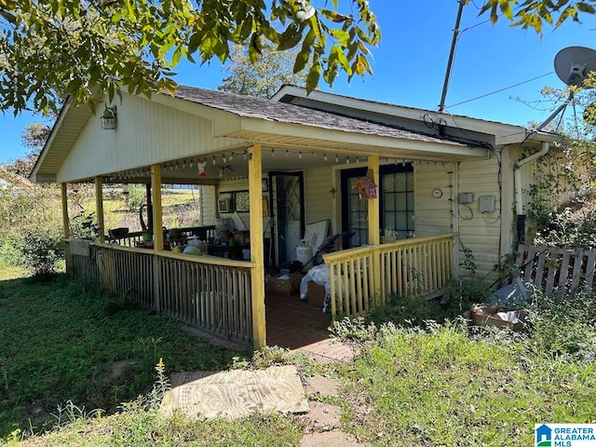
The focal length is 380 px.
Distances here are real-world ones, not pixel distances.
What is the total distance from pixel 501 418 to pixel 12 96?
453cm

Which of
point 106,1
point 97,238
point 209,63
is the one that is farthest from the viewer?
point 97,238

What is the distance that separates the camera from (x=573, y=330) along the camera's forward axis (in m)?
3.91

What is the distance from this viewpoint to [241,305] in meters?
4.44

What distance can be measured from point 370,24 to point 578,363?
3.46m

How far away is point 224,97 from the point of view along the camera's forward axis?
5645mm

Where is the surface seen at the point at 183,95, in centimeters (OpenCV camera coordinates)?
(-137, -154, 457)

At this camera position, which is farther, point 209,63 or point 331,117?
point 331,117

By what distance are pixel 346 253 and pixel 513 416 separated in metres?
2.64

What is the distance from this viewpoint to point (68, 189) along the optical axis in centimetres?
1402

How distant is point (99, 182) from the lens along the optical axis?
7.72 meters

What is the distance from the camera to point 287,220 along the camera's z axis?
920 cm

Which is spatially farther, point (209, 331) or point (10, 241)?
point (10, 241)

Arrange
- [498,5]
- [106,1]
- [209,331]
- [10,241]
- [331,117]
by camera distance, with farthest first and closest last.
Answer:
[10,241]
[331,117]
[209,331]
[106,1]
[498,5]

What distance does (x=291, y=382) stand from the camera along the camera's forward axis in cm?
349

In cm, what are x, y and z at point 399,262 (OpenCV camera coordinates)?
(154, 59, 578)

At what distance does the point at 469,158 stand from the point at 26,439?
6.55 m

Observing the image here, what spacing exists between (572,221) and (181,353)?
6.07 metres

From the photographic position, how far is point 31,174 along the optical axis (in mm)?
9312

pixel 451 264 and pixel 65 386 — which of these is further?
pixel 451 264

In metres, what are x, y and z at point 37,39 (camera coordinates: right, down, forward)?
(-2.92, -2.07, 4.27)

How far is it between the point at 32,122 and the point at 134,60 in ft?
74.3

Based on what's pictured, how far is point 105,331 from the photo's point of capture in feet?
16.8
